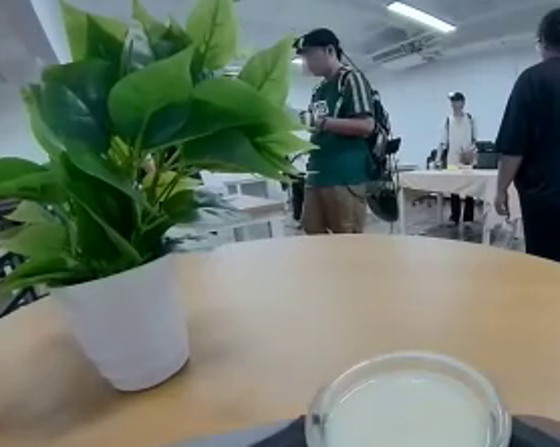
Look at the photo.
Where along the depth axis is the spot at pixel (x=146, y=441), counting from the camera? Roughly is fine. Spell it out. eighteen centimetres
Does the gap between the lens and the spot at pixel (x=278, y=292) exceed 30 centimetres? yes
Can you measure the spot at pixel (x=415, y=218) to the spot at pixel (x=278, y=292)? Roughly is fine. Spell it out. three hundred ninety-two centimetres
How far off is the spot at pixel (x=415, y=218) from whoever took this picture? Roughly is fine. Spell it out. three hundred eighty-seven centimetres
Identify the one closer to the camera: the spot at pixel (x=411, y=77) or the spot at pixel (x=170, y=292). the spot at pixel (x=170, y=292)
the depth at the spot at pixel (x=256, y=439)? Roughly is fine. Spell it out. seven centimetres
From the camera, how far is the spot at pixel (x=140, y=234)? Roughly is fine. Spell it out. twenty-four centimetres
